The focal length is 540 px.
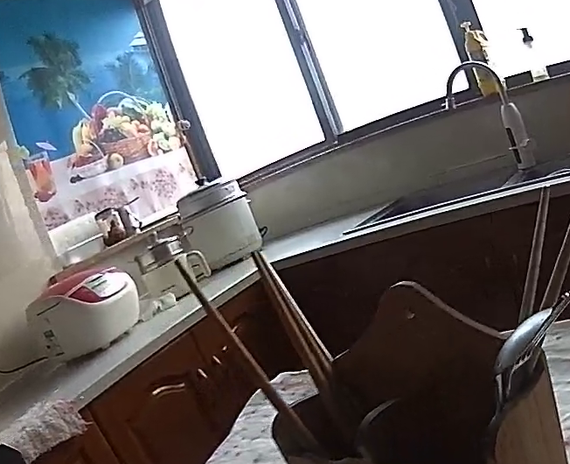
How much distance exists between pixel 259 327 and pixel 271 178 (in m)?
0.77

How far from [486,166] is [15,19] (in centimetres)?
185.1

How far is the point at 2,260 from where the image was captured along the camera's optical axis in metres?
1.53

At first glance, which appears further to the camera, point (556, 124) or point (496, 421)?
point (556, 124)

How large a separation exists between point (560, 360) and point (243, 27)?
2035 mm

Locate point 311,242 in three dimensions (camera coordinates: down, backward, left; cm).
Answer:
(3.3, -162.3, -8.0)

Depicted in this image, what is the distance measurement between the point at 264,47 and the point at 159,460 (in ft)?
5.26

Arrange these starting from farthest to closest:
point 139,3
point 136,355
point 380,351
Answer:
point 139,3
point 136,355
point 380,351

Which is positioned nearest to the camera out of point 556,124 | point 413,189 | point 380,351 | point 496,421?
point 496,421

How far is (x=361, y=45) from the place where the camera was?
1915 millimetres

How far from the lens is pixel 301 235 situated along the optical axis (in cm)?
194.6

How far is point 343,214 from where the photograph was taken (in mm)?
2032

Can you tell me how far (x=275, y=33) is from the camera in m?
2.09

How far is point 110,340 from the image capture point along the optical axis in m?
1.36

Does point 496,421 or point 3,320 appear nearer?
point 496,421

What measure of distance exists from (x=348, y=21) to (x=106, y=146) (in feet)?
3.35

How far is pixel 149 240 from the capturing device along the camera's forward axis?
1712 millimetres

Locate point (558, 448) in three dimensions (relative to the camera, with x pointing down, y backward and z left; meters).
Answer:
(0.102, -0.217, -0.129)

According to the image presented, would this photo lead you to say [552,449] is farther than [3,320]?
No

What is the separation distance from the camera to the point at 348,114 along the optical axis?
202.2 cm

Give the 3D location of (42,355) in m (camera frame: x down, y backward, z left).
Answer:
(0.336, -1.538, 0.777)

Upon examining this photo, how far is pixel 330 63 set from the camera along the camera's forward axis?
2.01 metres

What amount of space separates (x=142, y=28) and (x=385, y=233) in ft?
5.48
